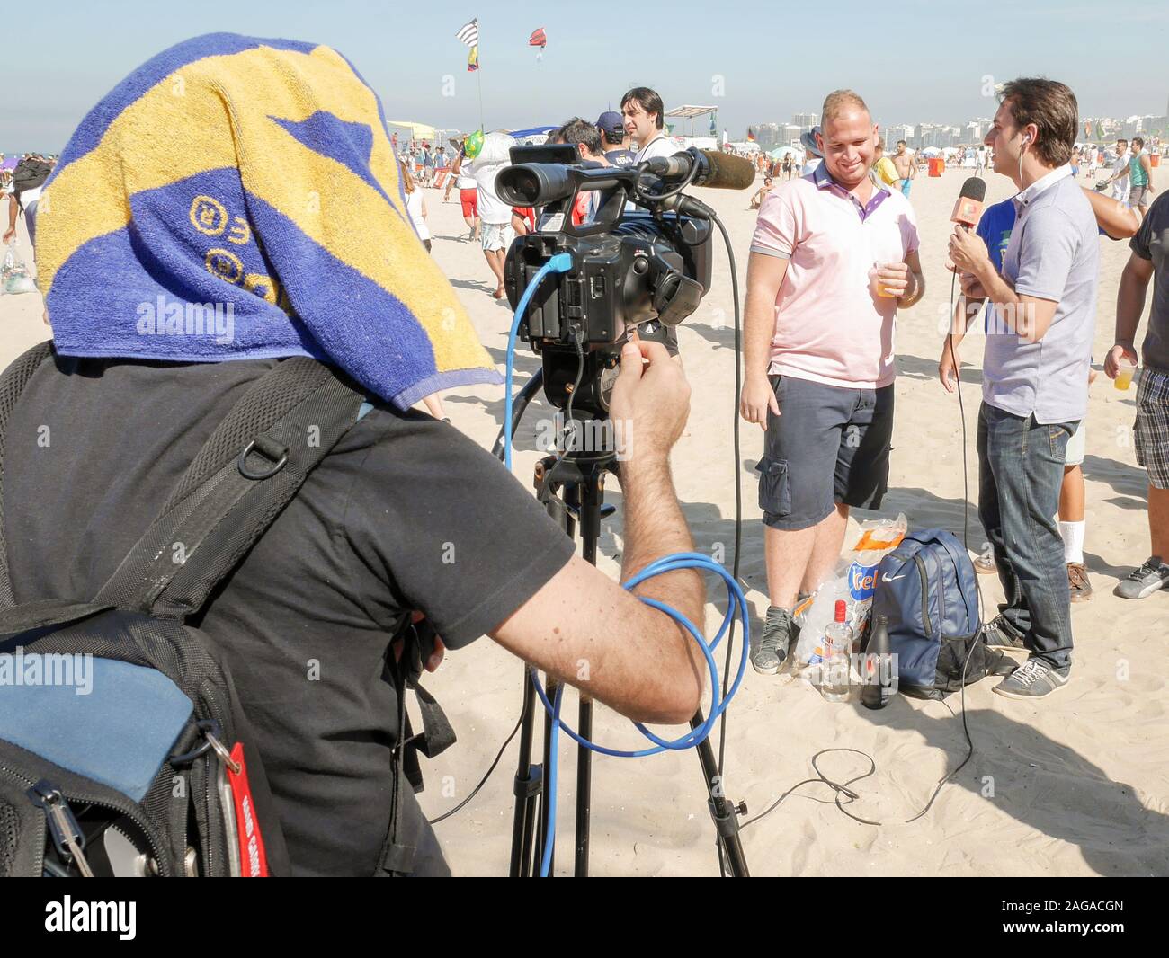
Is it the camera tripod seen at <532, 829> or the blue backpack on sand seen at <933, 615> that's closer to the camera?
camera tripod
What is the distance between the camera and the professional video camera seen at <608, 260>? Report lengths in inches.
61.3
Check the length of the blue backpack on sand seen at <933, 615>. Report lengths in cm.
39.1
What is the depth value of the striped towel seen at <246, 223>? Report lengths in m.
1.196
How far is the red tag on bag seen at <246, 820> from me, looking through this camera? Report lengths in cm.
117.9
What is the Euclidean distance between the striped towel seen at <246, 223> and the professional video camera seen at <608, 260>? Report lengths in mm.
495
